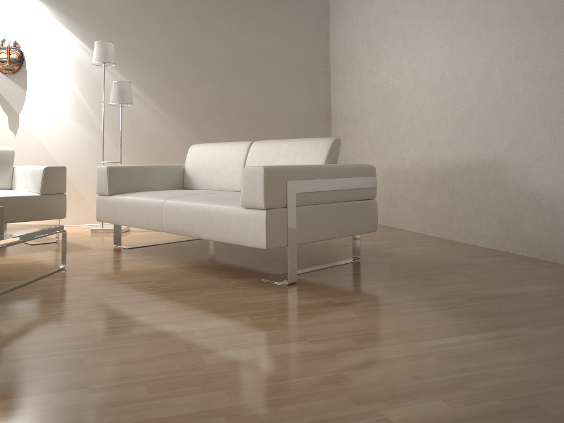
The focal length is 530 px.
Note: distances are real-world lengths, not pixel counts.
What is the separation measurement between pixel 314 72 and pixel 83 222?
2.87 meters

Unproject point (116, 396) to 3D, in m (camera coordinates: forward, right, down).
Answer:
(1.47, -0.43, 0.47)

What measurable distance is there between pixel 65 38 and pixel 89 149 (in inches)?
43.0

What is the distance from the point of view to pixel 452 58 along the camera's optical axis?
3.87 meters

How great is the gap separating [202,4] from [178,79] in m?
0.84

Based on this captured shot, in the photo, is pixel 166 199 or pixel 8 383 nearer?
pixel 8 383

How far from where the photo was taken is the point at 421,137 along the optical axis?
4.33m

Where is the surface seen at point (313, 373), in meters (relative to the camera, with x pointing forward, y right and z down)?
(1.61, 0.09, 0.45)

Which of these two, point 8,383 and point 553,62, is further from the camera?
point 553,62

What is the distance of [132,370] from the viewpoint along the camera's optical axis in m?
1.64

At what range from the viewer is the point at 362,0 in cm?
508

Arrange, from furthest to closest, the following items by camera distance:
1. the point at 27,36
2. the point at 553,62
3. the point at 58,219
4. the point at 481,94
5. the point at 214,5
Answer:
the point at 214,5 > the point at 27,36 > the point at 58,219 > the point at 481,94 > the point at 553,62

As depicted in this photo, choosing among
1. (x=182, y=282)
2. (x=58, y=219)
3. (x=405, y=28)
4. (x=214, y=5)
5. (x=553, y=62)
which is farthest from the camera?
(x=214, y=5)

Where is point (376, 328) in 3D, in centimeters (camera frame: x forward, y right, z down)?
(201, 34, 41)

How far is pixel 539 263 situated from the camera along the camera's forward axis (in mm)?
3157

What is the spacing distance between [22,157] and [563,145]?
443 cm

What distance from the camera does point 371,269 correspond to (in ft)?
9.94

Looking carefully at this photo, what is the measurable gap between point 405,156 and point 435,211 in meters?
0.59

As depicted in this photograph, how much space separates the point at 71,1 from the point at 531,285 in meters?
4.59

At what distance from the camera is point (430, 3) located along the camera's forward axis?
4061 millimetres

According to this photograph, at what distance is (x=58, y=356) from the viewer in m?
1.76

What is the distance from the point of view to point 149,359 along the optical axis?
1.73 m

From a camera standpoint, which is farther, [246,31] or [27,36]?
[246,31]
